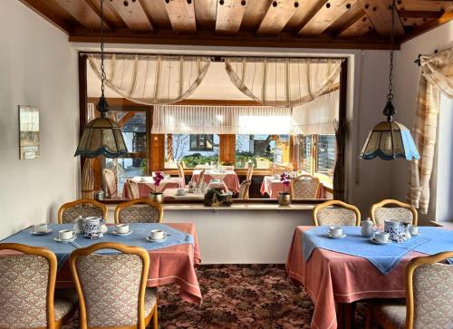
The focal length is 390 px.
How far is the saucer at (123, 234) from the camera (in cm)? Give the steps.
Edge pixels: (111, 233), (132, 231)
True size ≈ 15.7 cm
Size in the image = √((132 - 111)² + (233 - 231)²) = 21 px
Depth = focal length × true size / size in the image = 390 × 15.7 / 21 = 291.6 cm
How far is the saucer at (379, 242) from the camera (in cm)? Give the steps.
Edge pixels: (369, 239), (390, 242)
True size ≈ 15.0 cm
Size in the image = √((390 - 369)² + (242 - 239)²) = 21 px
Depth = focal length × true size / size in the image = 390 × 15.0 / 21 = 278.6 cm
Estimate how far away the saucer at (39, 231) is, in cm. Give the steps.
Edge pixels: (30, 230), (52, 230)
True size ≈ 15.8 cm
Size in the image = 52 - 30 = 22 px
Depth = focal length × true size / size in the image = 390 × 15.8 / 22 = 280.1 cm
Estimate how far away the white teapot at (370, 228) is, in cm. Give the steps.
Edge pixels: (369, 217), (369, 237)
True size ≈ 15.2 cm
Size in the image = 237 - 217 = 20 px
Depth = focal length × true size / size in the image = 390 × 15.2 / 20 = 296.4 cm
